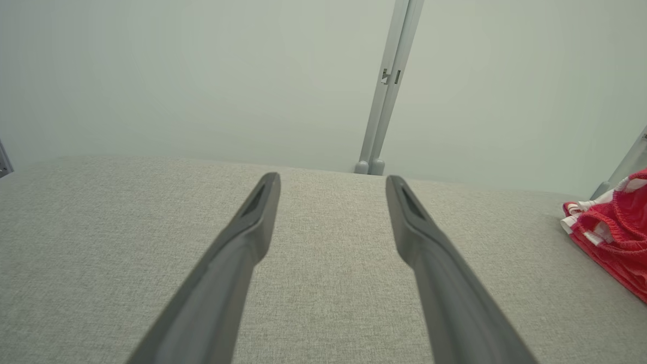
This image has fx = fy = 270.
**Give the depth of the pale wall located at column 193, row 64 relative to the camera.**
0.576 m

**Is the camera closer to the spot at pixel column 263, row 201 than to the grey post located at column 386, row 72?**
Yes

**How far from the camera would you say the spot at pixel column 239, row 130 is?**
0.672 m

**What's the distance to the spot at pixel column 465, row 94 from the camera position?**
0.699 m

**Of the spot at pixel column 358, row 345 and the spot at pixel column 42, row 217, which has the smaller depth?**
The spot at pixel column 358, row 345

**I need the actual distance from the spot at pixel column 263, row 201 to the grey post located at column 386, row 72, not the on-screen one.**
0.640 m

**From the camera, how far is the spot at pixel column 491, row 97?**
0.714 m

